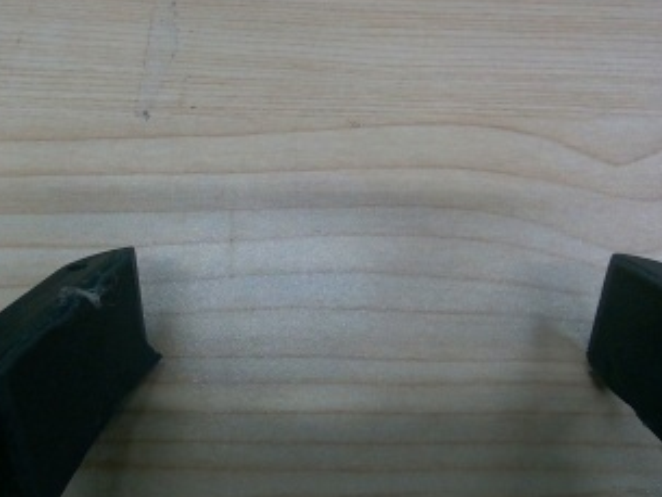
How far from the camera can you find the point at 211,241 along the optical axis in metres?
0.110

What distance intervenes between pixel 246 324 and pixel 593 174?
3.67 inches

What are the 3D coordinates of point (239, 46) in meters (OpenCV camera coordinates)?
(-0.027, -0.059, 0.138)

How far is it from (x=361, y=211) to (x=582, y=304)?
0.176 ft

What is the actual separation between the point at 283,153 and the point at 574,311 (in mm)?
78

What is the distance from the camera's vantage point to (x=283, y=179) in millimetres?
118

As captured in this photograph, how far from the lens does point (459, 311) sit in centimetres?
10.3

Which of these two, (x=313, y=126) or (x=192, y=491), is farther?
(x=313, y=126)

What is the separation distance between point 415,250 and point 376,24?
76 millimetres

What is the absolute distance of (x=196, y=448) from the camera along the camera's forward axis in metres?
0.091

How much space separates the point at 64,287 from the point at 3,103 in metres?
0.088

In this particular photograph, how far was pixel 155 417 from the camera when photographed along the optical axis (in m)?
0.093

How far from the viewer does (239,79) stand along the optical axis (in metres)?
0.132

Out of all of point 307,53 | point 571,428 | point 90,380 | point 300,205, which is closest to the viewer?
point 90,380

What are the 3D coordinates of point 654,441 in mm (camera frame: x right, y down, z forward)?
(63, 38, 92)

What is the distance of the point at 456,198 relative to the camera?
0.380 feet

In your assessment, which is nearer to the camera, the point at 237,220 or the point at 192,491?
the point at 192,491

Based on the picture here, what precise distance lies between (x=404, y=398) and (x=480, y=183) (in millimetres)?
57

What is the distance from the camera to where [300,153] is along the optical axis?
12.1 cm

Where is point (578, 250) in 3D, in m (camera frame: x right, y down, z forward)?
(0.058, 0.001, 0.110)

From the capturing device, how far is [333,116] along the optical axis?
12.7cm

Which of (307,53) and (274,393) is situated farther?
(307,53)

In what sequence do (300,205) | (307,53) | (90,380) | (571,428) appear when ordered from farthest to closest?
(307,53) > (300,205) > (571,428) > (90,380)
